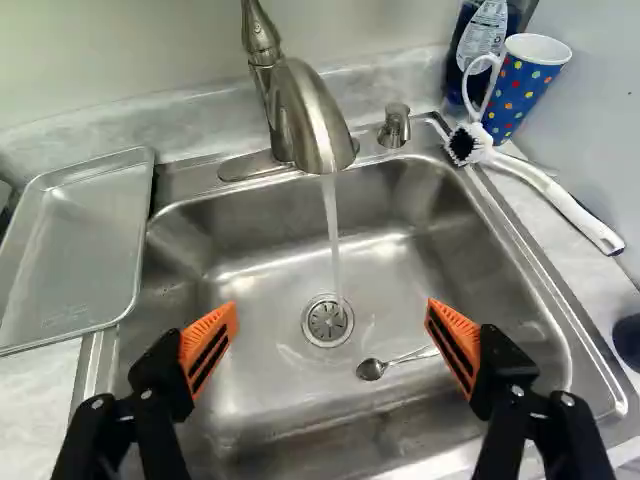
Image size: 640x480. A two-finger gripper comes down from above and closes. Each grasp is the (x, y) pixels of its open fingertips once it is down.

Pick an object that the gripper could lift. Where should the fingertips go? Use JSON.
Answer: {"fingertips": [[377, 124], [416, 129]]}

